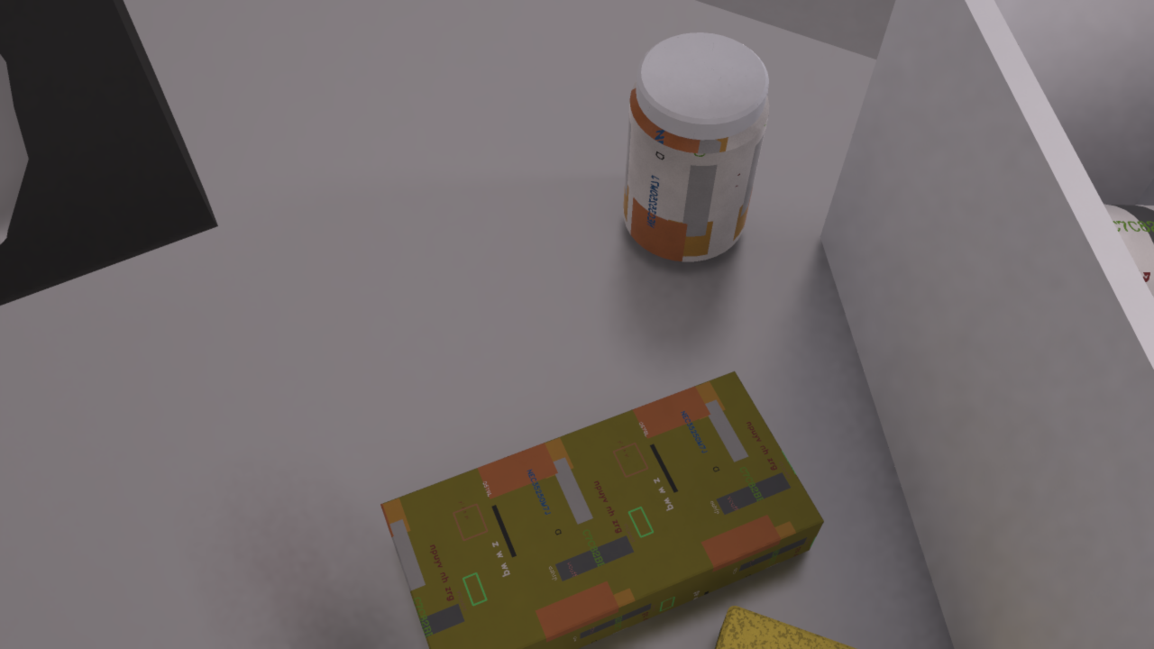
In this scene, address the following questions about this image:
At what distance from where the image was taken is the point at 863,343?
22.22 inches

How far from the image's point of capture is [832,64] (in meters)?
0.71

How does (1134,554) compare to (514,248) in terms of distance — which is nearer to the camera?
(1134,554)

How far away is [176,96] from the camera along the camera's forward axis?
0.69 m

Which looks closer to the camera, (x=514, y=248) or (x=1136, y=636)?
(x=1136, y=636)

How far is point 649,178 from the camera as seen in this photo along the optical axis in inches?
21.95

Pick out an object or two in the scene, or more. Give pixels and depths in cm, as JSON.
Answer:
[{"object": "box", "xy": [602, 525], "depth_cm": 47.6}]

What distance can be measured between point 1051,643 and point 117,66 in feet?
1.25

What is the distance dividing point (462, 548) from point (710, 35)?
29.8cm

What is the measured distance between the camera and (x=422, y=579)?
461 mm

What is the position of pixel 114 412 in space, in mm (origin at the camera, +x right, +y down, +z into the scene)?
(-252, 48, 553)

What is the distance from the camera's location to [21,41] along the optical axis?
14.7 cm

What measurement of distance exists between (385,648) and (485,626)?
6.3 centimetres

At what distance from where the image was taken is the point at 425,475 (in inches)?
20.94

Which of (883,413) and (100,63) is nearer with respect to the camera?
(100,63)

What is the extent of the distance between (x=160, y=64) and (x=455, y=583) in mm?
452

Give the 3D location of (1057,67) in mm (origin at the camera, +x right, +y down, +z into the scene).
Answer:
(240, -129, 508)

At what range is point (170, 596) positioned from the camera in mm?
496
